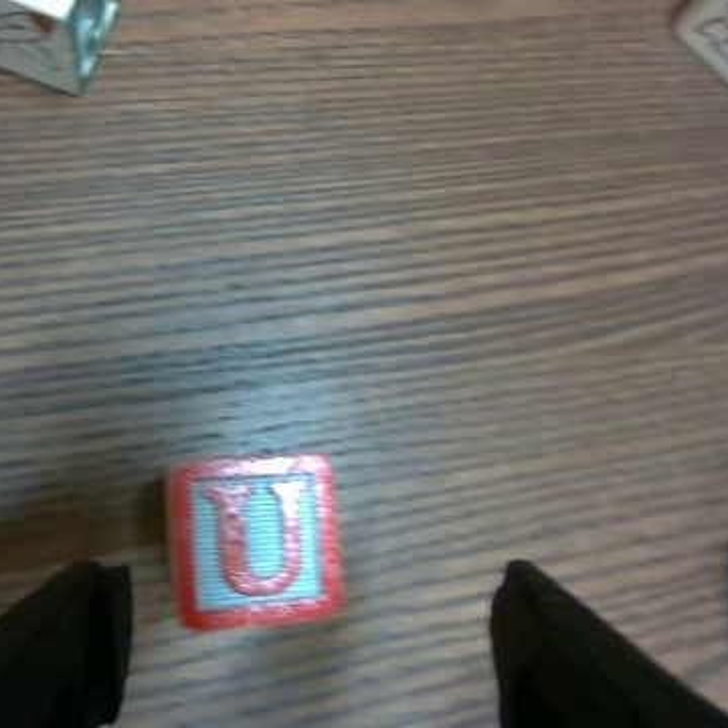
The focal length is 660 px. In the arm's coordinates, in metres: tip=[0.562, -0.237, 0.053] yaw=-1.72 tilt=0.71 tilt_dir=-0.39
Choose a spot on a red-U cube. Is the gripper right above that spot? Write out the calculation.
Red-U cube: at (249, 504)
Spot straight below the gripper: (253, 581)
Gap right in the image ≈ -0.001 m
Gap up in the image ≈ 0.014 m
Image right, in the arm's axes = (cos(yaw), sin(yaw)) = (cos(-1.72), sin(-1.72)) = (-0.149, -0.989)
Image up, in the arm's axes = (-sin(yaw), cos(yaw)) = (0.989, -0.149)
Move = gap right * image right + gap up * image up = -0.001 * (-0.149, -0.989) + 0.014 * (0.989, -0.149) = (0.014, -0.001) m
Goal = tip + move = (0.562, -0.237) + (0.014, -0.001) = (0.576, -0.238) m
Length of the move = sqrt(0.014^2 + (-0.001)^2) = 0.014 m
Lined up (within 0.02 m)? 0.014 < 0.02, so yes
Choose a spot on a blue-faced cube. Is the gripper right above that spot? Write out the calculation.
Blue-faced cube: at (33, 37)
Spot straight below the gripper: (253, 581)
Gap right in the image ≈ -0.050 m
Gap up in the image ≈ 0.115 m
Image right, in the arm's axes = (cos(yaw), sin(yaw)) = (cos(-1.72), sin(-1.72)) = (-0.149, -0.989)
Image up, in the arm's axes = (-sin(yaw), cos(yaw)) = (0.989, -0.149)
Move = gap right * image right + gap up * image up = -0.050 * (-0.149, -0.989) + 0.115 * (0.989, -0.149) = (0.121, 0.032) m
Goal = tip + move = (0.562, -0.237) + (0.121, 0.032) = (0.683, -0.205) m
Length of the move = sqrt(0.121^2 + 0.032^2) = 0.125 m
Lined up (within 0.02 m)? 0.125 >= 0.02, so no
